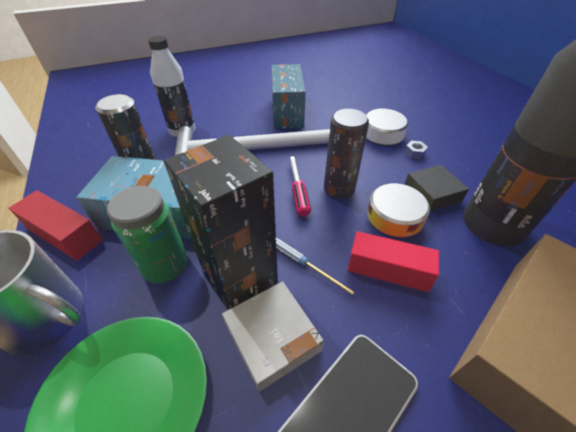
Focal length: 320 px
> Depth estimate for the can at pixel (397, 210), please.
approx. 452 millimetres
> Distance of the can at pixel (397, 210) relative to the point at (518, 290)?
approx. 171 millimetres
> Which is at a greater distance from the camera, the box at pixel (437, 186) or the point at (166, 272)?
the box at pixel (437, 186)
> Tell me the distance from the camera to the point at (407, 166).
approx. 577 millimetres
